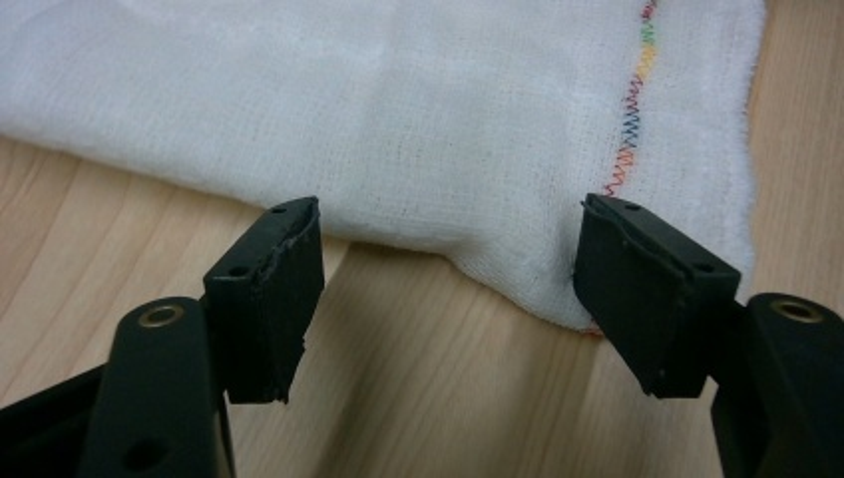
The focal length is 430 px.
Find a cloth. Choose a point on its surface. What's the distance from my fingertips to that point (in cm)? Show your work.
Where the fingertips would meet: pixel (461, 264), depth ≈ 11.2 cm
Cloth: pixel (444, 114), depth ≈ 12.1 cm
Forward = object depth - fingertip depth = 12.1 - 11.2 = 0.9 cm
Right of the fingertips ≈ -0.4 cm
Down from the fingertips ≈ -4.2 cm
Distance = √(forward² + right² + down²) = √(0.9² + (-0.4)² + (-4.2)²) = 4.3 cm
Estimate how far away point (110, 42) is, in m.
0.13
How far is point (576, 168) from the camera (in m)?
0.11
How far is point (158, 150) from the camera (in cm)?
11.7
